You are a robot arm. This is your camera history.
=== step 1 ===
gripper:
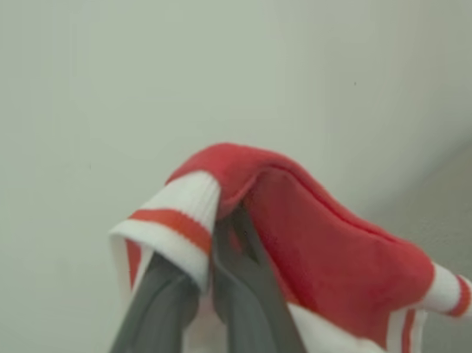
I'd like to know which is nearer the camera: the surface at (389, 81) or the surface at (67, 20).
Pretty sure it's the surface at (67, 20).
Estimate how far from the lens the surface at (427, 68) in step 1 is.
Maybe 1.05 metres.
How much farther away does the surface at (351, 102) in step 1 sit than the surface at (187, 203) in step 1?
The surface at (351, 102) in step 1 sits 0.78 metres further back.
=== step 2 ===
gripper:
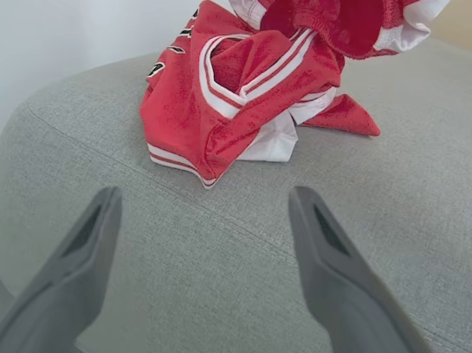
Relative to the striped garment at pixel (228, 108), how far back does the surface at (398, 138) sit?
My estimate is 0.14 metres.
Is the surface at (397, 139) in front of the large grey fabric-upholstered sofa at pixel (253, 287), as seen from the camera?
No.
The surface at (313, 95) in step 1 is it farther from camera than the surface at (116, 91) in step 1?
Yes.
